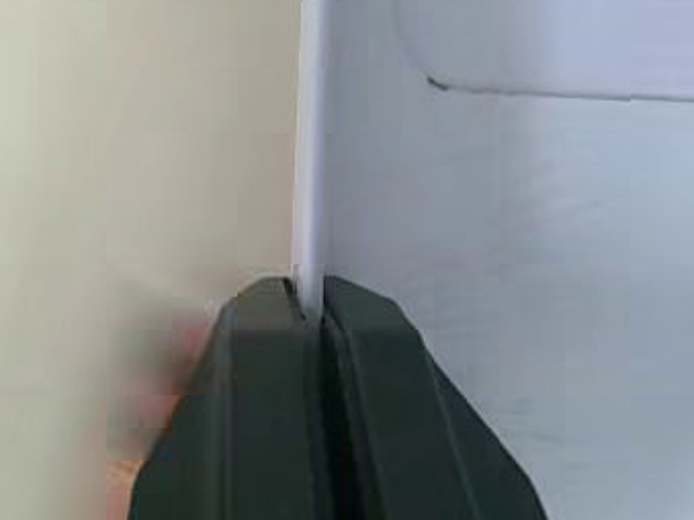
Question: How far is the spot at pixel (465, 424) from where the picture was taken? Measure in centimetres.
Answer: Approximately 7.1 cm.

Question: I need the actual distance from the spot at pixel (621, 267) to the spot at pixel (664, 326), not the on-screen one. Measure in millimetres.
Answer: The distance is about 10 mm.

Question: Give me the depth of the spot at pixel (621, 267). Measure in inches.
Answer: Estimated at 4.7 in.

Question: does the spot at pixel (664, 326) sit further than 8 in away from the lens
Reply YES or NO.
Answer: NO

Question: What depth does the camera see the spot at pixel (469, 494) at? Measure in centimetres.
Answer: The camera is 6.5 cm from the spot at pixel (469, 494).

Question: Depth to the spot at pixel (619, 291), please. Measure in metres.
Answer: About 0.118 m.

